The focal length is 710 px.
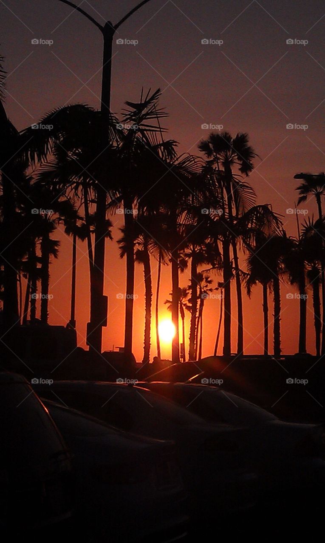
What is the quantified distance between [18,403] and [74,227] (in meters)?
44.3

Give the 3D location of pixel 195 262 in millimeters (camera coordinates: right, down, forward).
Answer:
(2694, -752, 58188)

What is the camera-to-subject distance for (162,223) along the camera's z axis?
32.2m

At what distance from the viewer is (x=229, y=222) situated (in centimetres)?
3569

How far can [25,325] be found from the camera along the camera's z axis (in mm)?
20250

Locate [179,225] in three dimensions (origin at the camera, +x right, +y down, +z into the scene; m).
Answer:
(0.73, -1.93, 29.61)

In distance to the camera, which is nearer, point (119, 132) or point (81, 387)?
point (81, 387)

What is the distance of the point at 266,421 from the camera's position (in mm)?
8477

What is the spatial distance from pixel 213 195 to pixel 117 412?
516 inches

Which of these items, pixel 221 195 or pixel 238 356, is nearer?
pixel 238 356

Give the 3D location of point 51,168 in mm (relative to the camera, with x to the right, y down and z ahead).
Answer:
(-3110, -2889, 19812)

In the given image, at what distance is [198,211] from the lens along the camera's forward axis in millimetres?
25234

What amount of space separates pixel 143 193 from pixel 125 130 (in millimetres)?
1930

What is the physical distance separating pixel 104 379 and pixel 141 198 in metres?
5.09

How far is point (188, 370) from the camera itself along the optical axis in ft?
54.3

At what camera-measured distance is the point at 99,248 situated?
15.5 m

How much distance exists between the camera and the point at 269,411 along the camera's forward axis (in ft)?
31.8

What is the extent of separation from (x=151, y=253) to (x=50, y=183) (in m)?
31.6

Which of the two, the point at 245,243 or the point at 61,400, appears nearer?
the point at 61,400

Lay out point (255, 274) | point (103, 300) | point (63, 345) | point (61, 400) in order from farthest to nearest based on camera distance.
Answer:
1. point (255, 274)
2. point (63, 345)
3. point (103, 300)
4. point (61, 400)

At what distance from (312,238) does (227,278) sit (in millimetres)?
13419

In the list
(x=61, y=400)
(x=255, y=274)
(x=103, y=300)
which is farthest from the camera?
(x=255, y=274)

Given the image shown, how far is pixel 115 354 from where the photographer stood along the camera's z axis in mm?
38094
